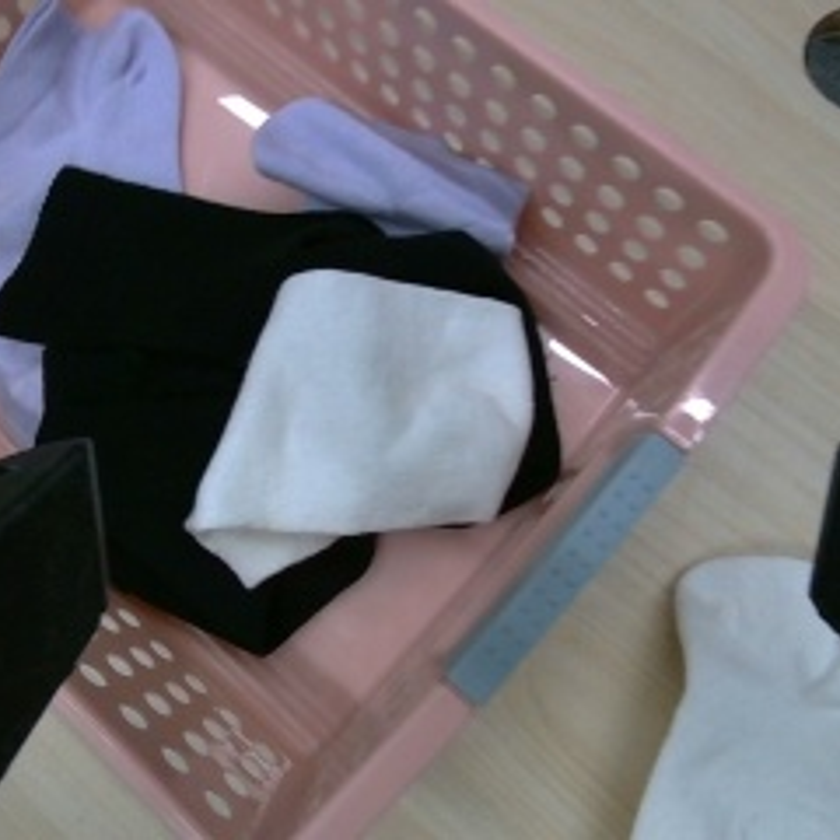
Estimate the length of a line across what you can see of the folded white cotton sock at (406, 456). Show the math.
True span ≈ 8.8 cm
Edges: (238, 389), (504, 495)
Span in pixels = √((504 − 238)² + (495 − 389)²) = 286 px
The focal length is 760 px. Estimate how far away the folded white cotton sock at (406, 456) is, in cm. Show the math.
Distance = focal length × true span ÷ span in pixels = 760 × 8.8 ÷ 286 = 23.4 cm
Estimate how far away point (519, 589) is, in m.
0.179
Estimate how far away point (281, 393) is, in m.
0.228
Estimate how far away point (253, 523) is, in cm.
22.2
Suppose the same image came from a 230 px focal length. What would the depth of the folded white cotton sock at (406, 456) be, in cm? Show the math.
Distance = focal length × true span ÷ span in pixels = 230 × 8.8 ÷ 286 = 7.1 cm
